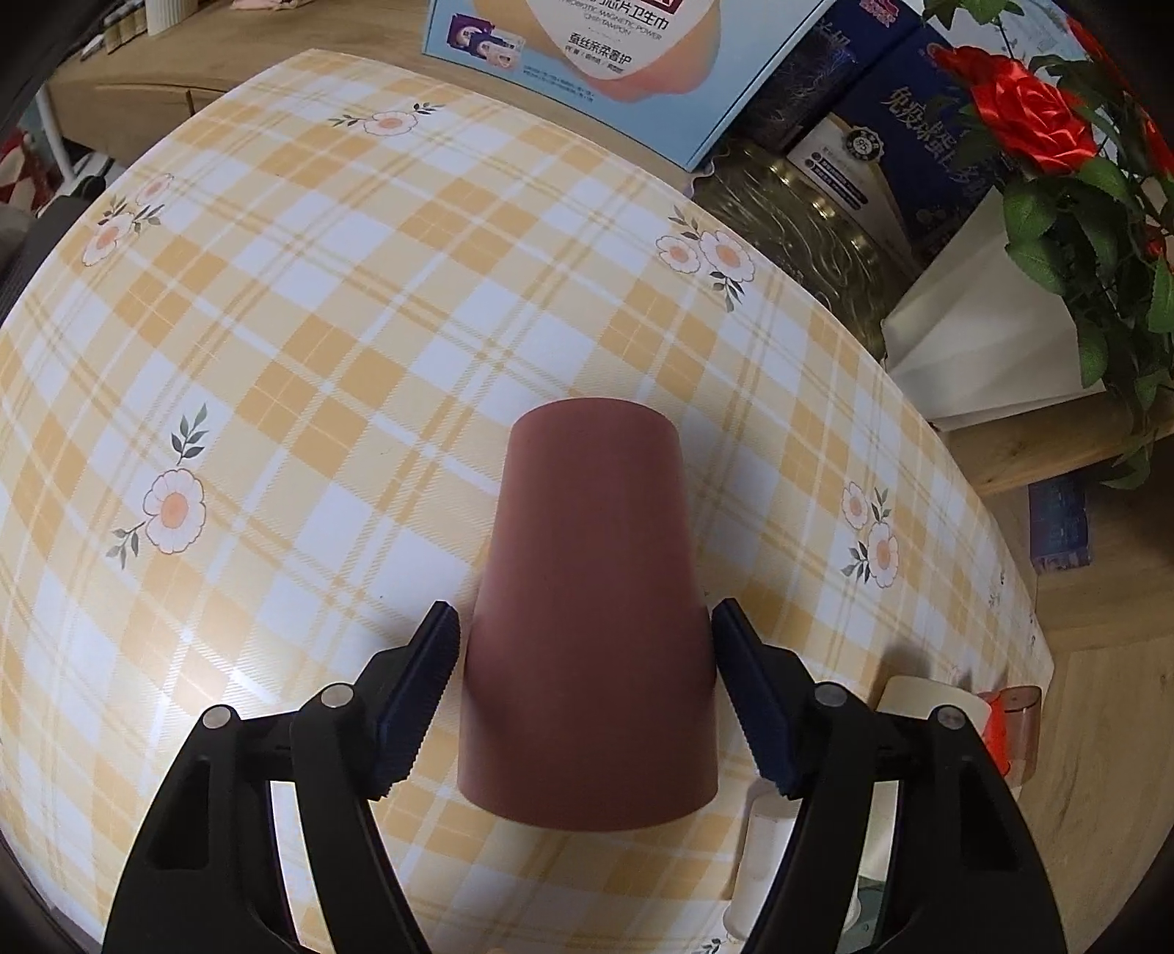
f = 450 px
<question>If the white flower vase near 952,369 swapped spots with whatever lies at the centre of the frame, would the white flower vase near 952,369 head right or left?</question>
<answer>left</answer>
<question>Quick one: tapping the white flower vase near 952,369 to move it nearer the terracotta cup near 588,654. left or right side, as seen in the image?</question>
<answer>right</answer>
